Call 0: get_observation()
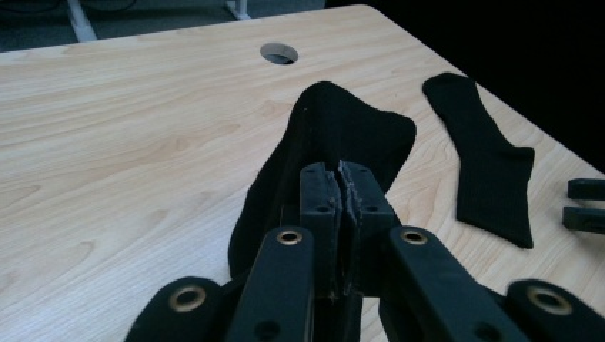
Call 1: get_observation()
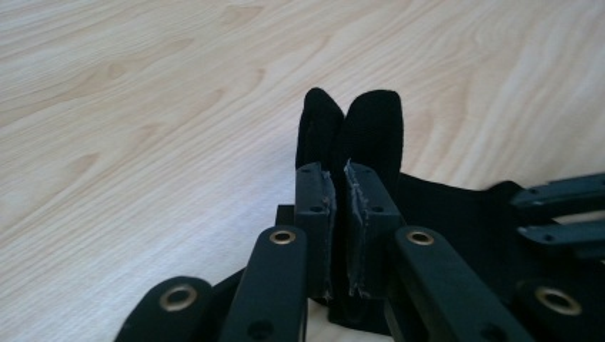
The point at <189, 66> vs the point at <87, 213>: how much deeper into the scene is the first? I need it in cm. about 6.0 cm
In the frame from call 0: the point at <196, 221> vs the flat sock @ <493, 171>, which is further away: the flat sock @ <493, 171>
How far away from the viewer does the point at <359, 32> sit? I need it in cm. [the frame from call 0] about 48.0 cm
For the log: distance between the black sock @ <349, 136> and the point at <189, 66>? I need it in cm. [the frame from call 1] about 15.4 cm
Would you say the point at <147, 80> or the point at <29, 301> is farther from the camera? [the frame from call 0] the point at <147, 80>
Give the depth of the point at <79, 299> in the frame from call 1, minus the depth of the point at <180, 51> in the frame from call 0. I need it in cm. -22.1 cm
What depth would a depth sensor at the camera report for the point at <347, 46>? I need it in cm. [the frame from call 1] about 23.9 cm
